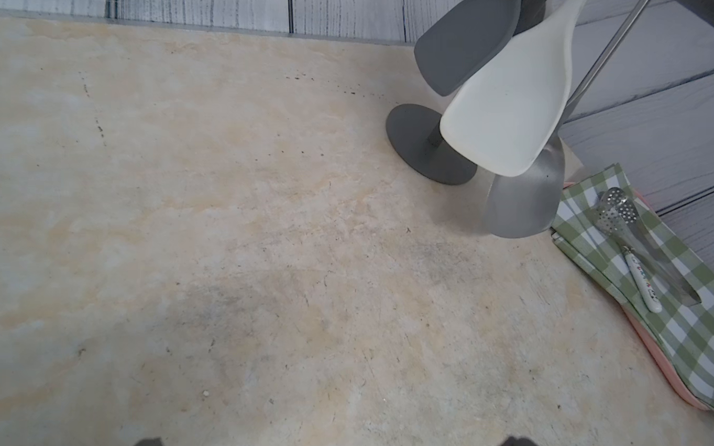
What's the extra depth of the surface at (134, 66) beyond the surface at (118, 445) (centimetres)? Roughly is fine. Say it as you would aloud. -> seventeen centimetres
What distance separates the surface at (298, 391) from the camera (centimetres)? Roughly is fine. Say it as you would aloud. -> twenty-five centimetres
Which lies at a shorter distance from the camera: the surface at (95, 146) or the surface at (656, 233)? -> the surface at (95, 146)
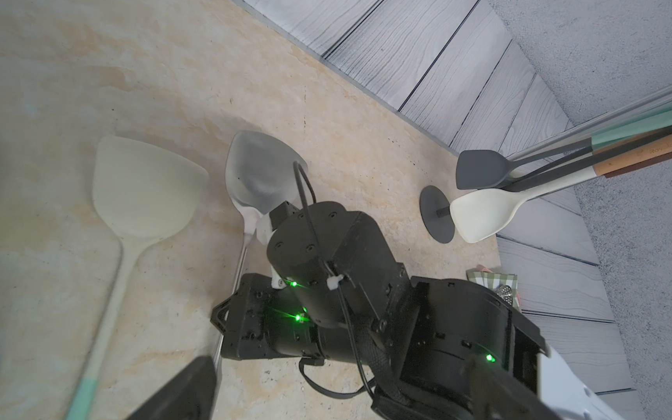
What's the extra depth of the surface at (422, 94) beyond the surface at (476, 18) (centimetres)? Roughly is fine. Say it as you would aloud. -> fourteen centimetres
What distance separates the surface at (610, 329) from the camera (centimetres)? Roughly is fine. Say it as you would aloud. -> sixty-one centimetres
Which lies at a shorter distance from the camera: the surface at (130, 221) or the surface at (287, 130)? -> the surface at (130, 221)
